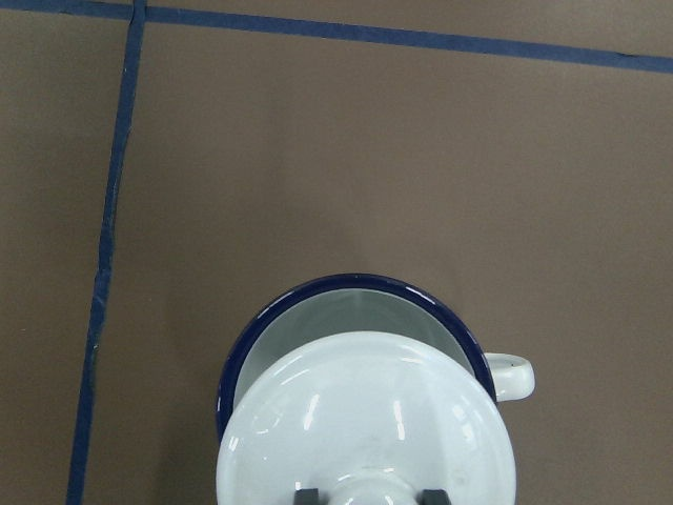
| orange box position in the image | Not in view. |
